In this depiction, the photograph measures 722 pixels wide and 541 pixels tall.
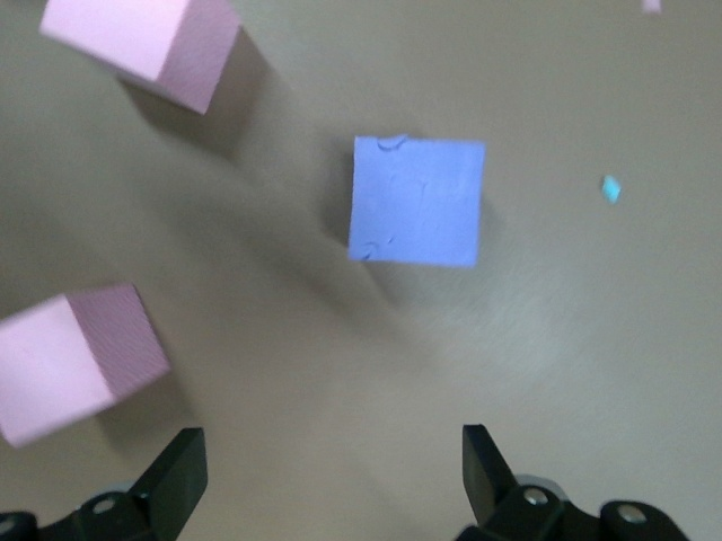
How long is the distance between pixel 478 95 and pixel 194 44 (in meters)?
0.161

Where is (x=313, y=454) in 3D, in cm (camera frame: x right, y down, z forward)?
(-3.3, 11.8, 28.1)

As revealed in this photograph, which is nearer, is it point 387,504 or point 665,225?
point 665,225

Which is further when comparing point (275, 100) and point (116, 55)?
point (275, 100)

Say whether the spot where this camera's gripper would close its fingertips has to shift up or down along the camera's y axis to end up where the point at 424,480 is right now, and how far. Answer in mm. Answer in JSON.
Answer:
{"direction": "down", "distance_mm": 75}

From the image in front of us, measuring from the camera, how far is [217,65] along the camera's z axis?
0.256m

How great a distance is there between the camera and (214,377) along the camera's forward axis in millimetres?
280

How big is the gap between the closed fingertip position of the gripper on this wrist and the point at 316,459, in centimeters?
13.4

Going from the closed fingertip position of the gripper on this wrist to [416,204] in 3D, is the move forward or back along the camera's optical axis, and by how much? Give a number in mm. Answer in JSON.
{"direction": "forward", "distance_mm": 44}

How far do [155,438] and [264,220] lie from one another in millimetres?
161

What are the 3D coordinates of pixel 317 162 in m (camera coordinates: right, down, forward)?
(-0.028, -0.067, 0.266)

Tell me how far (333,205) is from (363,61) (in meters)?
0.088

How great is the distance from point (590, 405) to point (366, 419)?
0.141 metres

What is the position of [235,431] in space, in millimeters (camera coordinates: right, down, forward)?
(-83, 103, 282)

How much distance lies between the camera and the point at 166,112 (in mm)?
267

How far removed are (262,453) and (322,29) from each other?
10.54 inches

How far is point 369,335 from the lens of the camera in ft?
0.898

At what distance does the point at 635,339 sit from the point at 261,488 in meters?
0.256

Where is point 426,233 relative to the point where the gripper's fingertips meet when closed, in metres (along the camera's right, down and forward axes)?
(0.041, -0.078, 0.045)

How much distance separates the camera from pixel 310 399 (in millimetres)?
278

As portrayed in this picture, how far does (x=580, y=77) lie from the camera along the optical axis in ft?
0.842

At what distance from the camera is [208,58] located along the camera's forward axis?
0.794ft

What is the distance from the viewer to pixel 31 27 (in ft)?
0.869

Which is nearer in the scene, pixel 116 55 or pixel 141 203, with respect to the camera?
pixel 116 55

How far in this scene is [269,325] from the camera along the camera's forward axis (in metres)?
0.275
